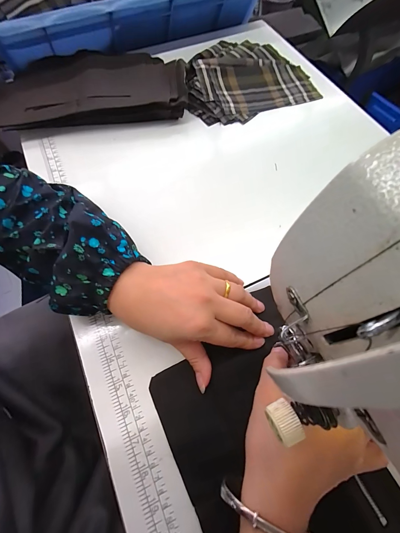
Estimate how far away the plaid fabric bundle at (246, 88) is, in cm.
43.4
